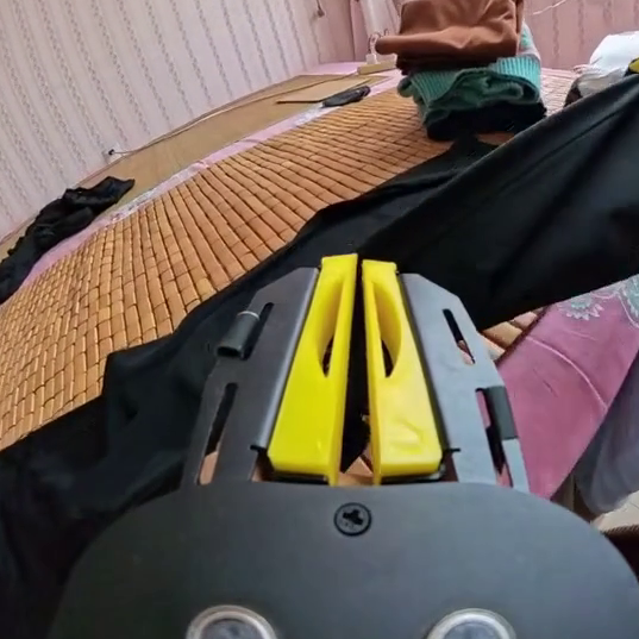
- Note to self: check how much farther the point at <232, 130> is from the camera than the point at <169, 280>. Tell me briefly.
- 74.6cm, approximately.
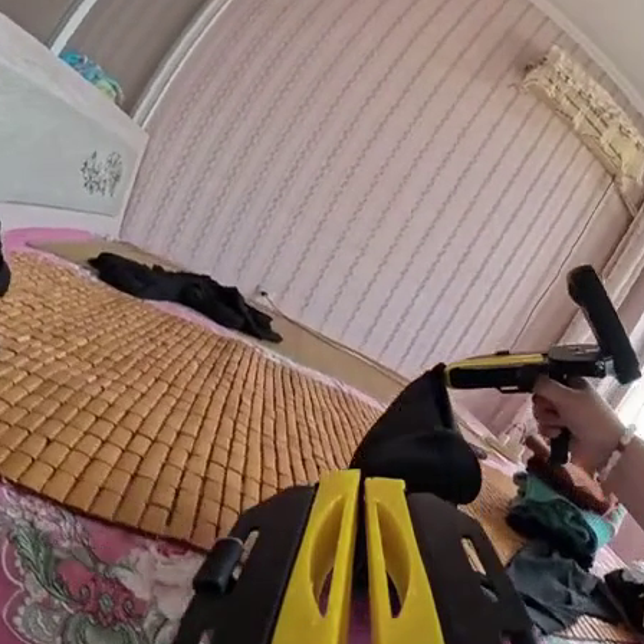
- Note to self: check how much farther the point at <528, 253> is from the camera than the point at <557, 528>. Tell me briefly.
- 210.6cm, approximately.
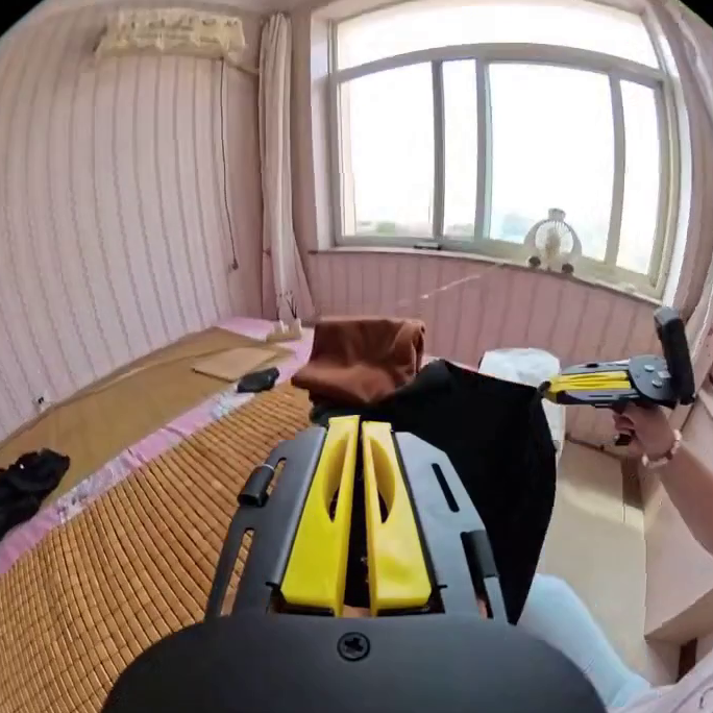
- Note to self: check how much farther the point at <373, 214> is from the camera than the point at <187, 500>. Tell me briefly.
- 173.4cm, approximately.
